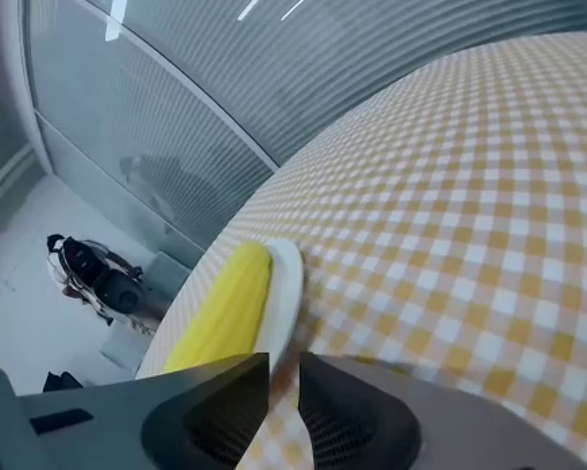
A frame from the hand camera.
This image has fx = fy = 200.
What's the z-distance of the surface at <153, 215> from the camera? Roughly is fine.
approximately 1.38 meters

What's the camera-distance offset of the surface at <116, 189> beyond the surface at <108, 157>? Roughly is fine.
approximately 0.27 meters

I need to know which of the surface at <266, 93> and the surface at <443, 293> is farther from the camera.
the surface at <266, 93>

Does the camera see the surface at <173, 276> from a shorter distance than the surface at <188, 122>? (yes/no)
no

